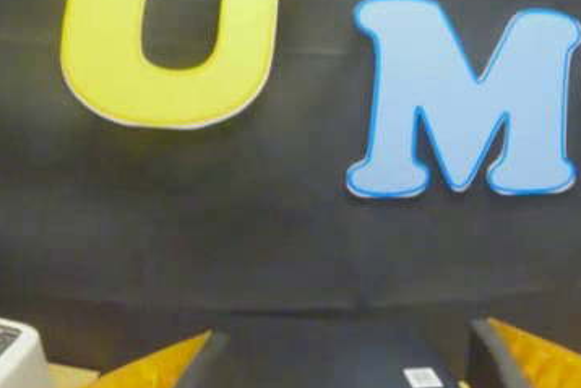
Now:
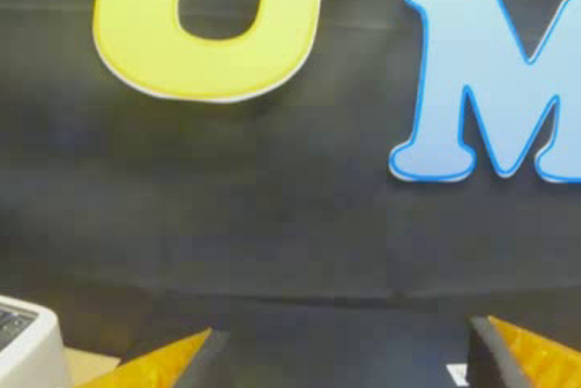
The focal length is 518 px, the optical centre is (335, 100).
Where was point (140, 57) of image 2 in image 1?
[105, 86]
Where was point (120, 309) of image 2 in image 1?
[98, 325]
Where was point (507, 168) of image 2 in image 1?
[460, 182]
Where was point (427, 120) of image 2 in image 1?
[381, 140]
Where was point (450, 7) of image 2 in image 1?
[401, 31]
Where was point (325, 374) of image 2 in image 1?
[290, 380]
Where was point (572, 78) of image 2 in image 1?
[521, 95]
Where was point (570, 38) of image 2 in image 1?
[518, 56]
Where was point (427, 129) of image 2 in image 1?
[382, 147]
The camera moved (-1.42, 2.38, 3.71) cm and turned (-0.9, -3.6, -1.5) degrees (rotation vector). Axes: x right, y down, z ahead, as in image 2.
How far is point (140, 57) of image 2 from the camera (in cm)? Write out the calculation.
In image 1: (105, 86)
Lens distortion: too large to triangulate
Depth by eye ≈ 64.3 cm
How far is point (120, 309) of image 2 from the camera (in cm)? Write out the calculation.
In image 1: (98, 325)
Lens distortion: too large to triangulate
Depth by eye ≈ 64.2 cm
